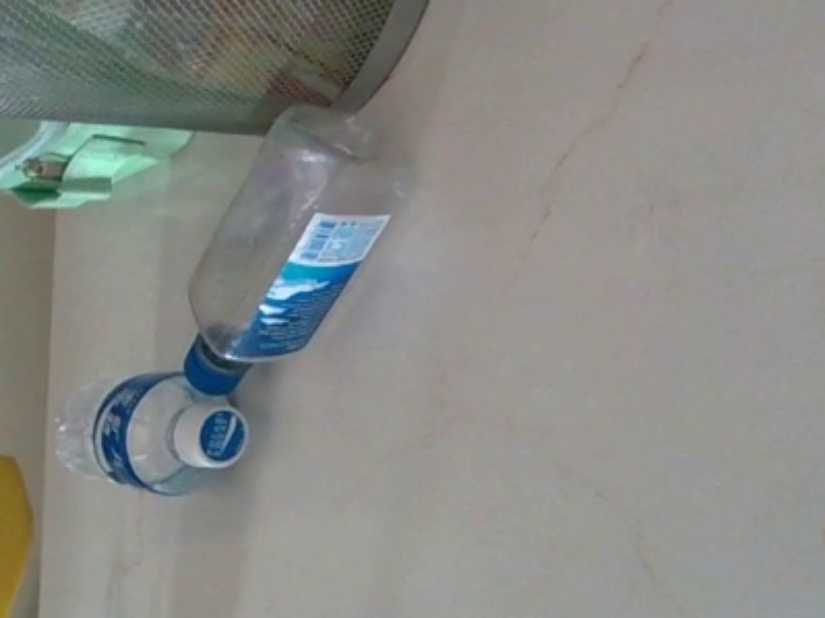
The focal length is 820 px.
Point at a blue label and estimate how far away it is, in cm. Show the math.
Position in the image: (116, 410)
Endpoints: (117, 481), (138, 378)
Span in the image = sqrt((138 - 117)**2 + (481 - 378)**2) = 105 px
True span ~ 5.4 cm
Depth = focal length * true span / span in the image = 820 * 5.4 / 105 = 42.2 cm
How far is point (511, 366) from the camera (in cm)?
30.1
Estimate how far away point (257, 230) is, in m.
0.35
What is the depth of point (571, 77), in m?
0.29
